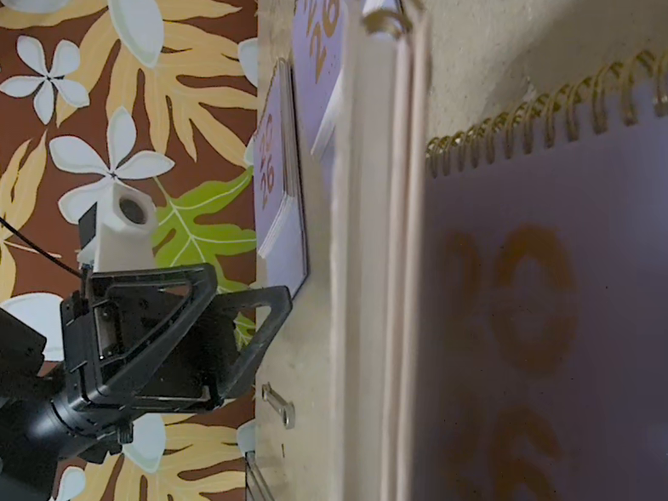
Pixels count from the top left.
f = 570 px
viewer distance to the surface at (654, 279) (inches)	4.2
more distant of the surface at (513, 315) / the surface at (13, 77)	surface at (13, 77)
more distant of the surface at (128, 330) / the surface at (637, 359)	surface at (128, 330)
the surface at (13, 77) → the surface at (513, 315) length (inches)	29.9
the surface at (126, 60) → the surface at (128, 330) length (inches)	21.7
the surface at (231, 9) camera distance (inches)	32.3
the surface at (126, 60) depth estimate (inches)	30.6
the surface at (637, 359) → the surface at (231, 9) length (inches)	31.7
